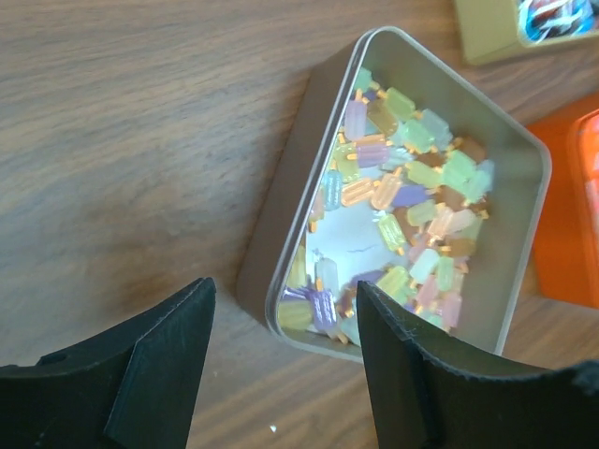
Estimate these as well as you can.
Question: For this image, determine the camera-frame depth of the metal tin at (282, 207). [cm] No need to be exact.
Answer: approximately 21 cm

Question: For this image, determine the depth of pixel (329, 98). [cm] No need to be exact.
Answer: approximately 20 cm

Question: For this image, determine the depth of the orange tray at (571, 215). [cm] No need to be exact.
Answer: approximately 32 cm

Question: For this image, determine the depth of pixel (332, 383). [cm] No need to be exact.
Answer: approximately 27 cm

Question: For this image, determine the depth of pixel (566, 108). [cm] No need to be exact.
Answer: approximately 36 cm

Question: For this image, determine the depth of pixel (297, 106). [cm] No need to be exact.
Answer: approximately 24 cm

